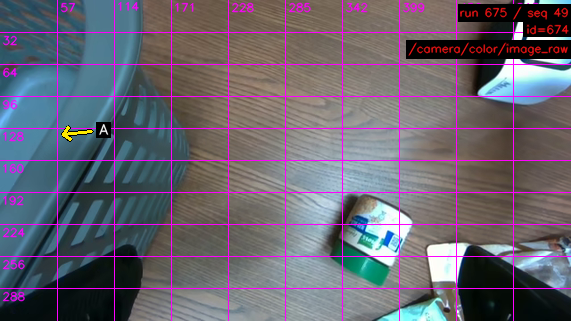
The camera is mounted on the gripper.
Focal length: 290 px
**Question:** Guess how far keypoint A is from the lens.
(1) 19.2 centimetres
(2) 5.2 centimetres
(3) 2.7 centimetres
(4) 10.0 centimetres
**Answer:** (4) 10.0 centimetres

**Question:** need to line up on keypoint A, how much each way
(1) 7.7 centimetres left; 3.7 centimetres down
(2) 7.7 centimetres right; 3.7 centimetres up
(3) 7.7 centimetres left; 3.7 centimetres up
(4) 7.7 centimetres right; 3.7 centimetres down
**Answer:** (3) 7.7 centimetres left; 3.7 centimetres up

